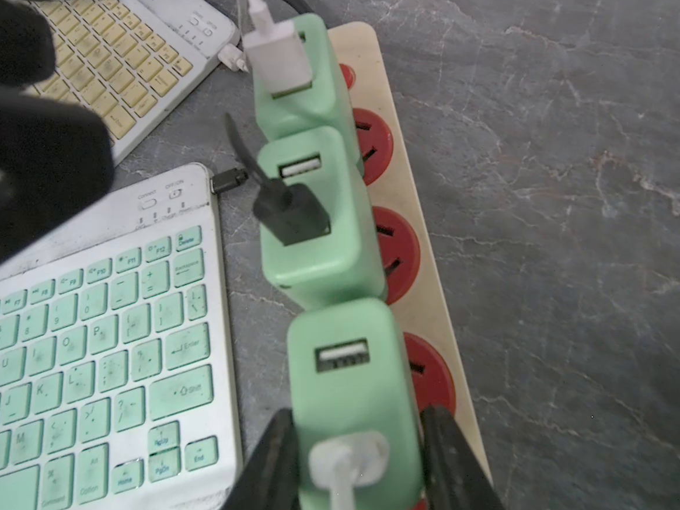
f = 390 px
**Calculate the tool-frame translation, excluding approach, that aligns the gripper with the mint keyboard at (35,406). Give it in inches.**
It's 5.9 inches left and 2.7 inches down in the gripper's frame.

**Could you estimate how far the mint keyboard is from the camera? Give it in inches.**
Maybe 7.0 inches.

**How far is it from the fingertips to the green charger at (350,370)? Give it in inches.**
0.7 inches.

